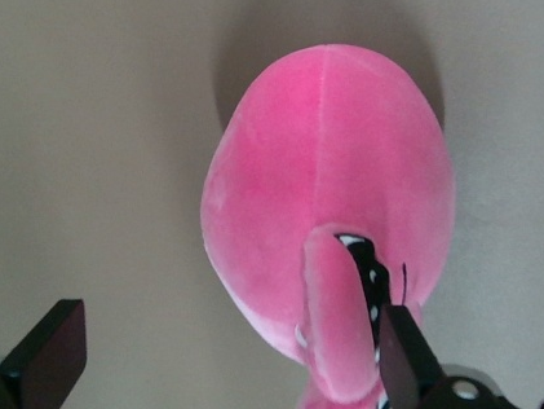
Operator: Tell me whether the pink toy at [328, 192] is left or right of the end effector.
Robot: right
Operator: The pink toy at [328, 192] — how far ahead of the fingertips along the approach axis? A rough figure will do.
Robot: 49 mm
